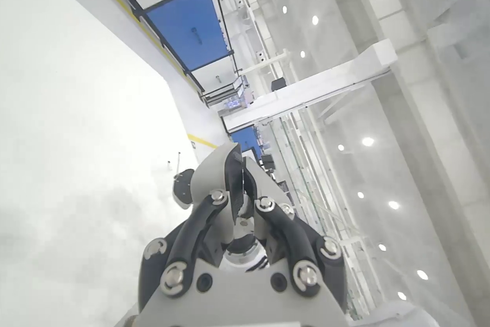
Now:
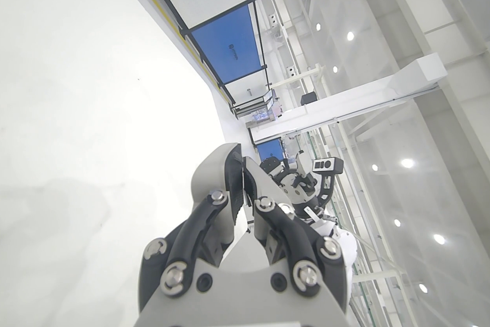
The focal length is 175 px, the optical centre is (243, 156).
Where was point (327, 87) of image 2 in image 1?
[295, 73]
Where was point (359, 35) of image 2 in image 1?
[323, 19]
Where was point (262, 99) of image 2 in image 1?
[232, 86]
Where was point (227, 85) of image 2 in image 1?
[193, 72]
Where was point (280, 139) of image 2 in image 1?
[253, 126]
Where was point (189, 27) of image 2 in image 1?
[143, 7]
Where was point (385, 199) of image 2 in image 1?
[349, 175]
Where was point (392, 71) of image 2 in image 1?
[352, 56]
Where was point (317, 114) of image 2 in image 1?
[287, 100]
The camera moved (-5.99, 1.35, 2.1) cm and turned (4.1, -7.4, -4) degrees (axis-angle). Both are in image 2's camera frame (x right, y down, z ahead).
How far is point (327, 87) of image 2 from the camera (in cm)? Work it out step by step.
Same point in image 1: (295, 73)
Lens distortion: small
With the camera's turn undone = (295, 73) rotated by (-4.1, 7.4, 4) degrees = (324, 89)
Disparity in x = 324 − 327 = -3 px, too small to triangulate
Estimated depth ≈ 503.2 cm
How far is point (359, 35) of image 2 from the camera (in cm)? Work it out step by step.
Same point in image 1: (323, 19)
Lens distortion: small
With the camera's turn undone = (323, 19) rotated by (-4.1, 7.4, 4) degrees = (356, 36)
Disparity in x = 356 − 359 = -3 px, too small to triangulate
Estimated depth ≈ 387.9 cm
